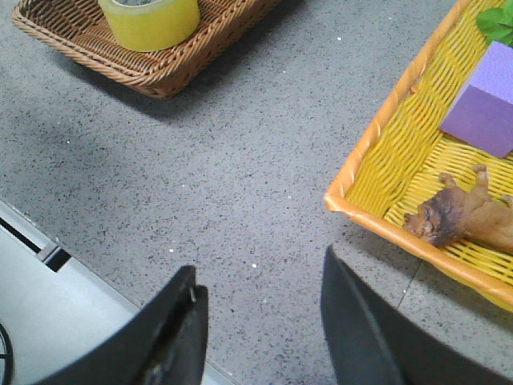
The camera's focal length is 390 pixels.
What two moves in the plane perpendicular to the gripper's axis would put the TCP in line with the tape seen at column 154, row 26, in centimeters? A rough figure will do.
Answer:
12 centimeters left, then 8 centimeters up
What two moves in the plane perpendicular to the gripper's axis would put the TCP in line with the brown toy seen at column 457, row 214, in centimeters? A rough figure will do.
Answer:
14 centimeters right, then 5 centimeters down
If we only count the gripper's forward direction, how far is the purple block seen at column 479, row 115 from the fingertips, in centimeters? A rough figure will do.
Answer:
approximately 23 centimeters
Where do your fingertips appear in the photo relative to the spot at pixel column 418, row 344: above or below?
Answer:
above
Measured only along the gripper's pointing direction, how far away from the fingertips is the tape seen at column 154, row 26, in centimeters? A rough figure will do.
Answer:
approximately 38 centimeters
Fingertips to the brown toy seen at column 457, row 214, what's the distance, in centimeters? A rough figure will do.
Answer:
approximately 22 centimeters
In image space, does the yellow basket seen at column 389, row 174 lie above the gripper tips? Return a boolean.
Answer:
true
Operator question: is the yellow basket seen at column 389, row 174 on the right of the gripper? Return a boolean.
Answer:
true
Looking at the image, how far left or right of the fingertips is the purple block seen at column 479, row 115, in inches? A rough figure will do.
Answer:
7 inches right
